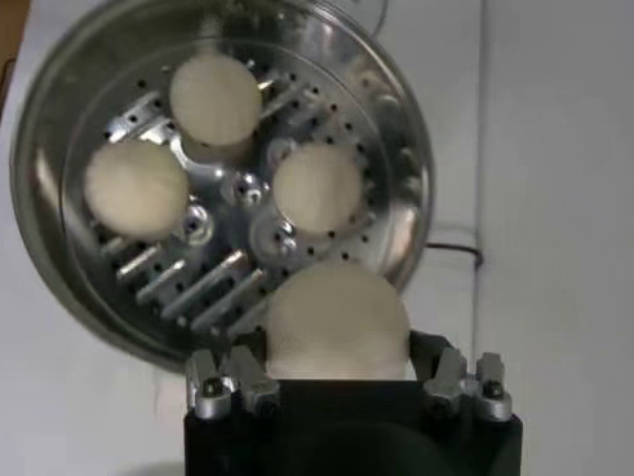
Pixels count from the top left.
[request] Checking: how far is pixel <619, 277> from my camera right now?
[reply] 603 mm.
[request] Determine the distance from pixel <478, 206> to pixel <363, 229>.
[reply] 272 mm.
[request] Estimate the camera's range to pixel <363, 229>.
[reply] 385 mm.
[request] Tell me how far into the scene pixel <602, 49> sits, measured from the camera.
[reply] 667 mm.
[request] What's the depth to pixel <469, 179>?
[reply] 590 mm.
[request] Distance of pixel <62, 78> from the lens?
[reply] 302 mm.
